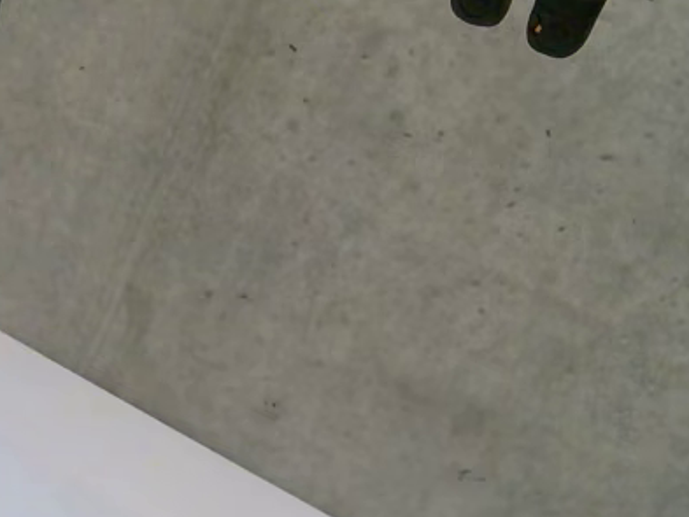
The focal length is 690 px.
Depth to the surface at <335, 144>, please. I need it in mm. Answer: 702
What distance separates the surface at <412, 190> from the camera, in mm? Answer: 697
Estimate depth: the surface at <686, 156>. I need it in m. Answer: 0.660
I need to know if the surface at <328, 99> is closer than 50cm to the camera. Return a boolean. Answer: false
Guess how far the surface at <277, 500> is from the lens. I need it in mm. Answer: 725
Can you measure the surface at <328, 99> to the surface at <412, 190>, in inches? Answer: 4.9
